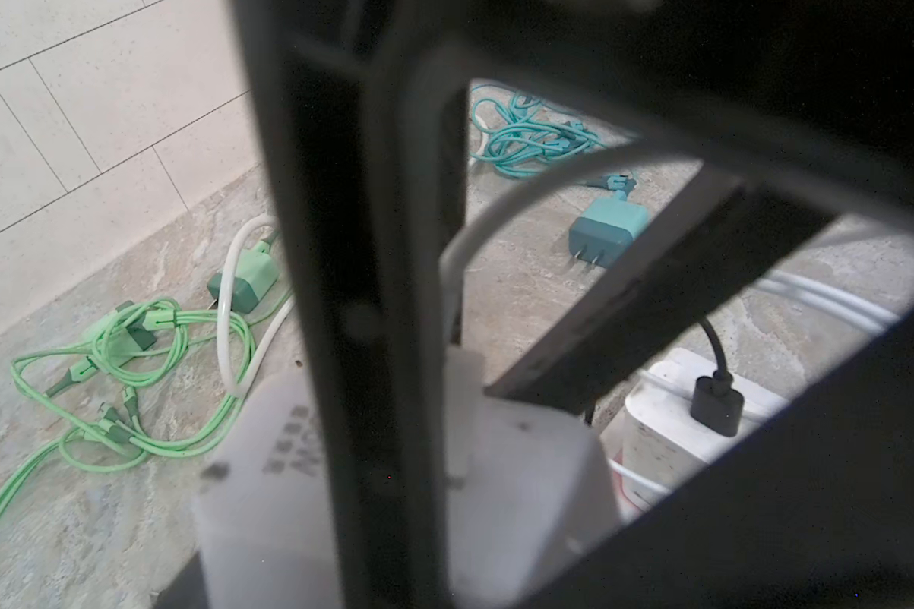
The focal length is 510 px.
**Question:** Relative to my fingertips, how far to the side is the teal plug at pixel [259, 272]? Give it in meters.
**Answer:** Just about 0.109 m left.

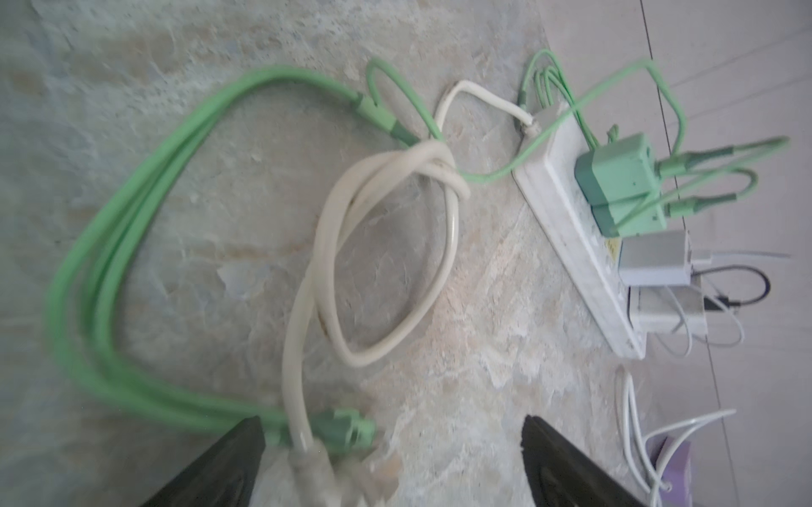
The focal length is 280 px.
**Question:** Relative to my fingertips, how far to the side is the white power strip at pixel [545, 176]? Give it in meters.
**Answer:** Just about 0.123 m right.

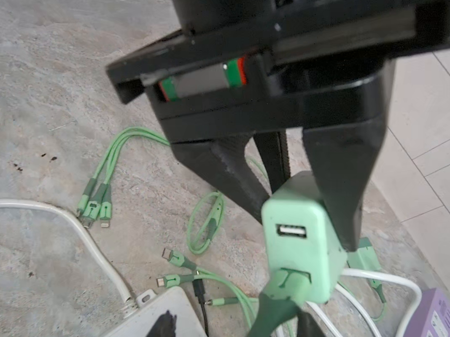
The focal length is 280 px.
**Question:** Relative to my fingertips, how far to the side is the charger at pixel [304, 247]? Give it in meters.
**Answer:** Just about 0.028 m right.

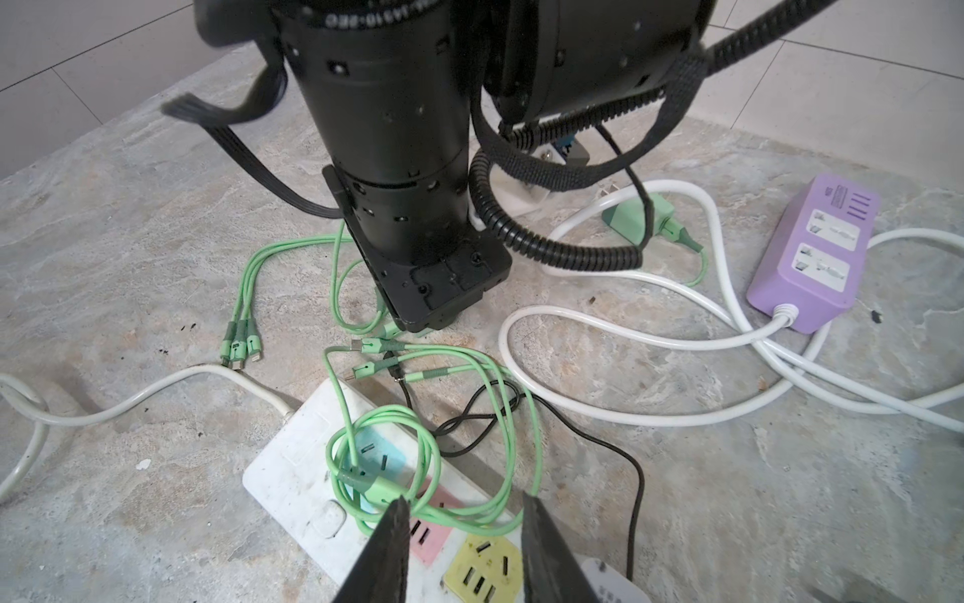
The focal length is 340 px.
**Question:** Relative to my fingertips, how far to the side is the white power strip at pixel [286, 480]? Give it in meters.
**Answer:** Just about 0.102 m left.

